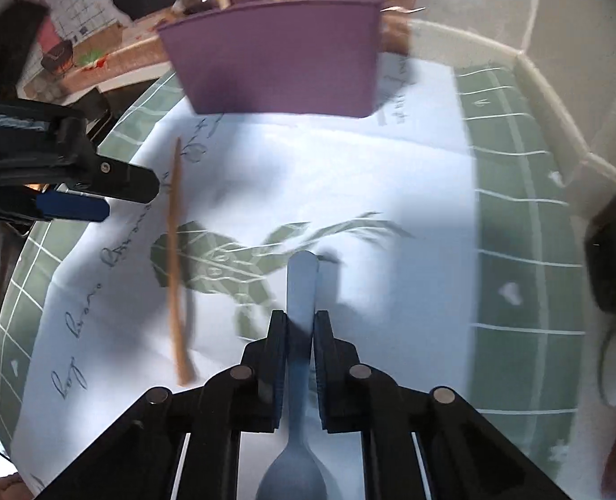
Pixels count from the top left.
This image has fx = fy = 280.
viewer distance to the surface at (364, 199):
17 centimetres
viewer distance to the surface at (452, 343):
12 centimetres
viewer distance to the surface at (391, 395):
7 centimetres
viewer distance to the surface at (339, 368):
8 centimetres
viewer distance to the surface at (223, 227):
17 centimetres
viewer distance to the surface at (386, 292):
14 centimetres
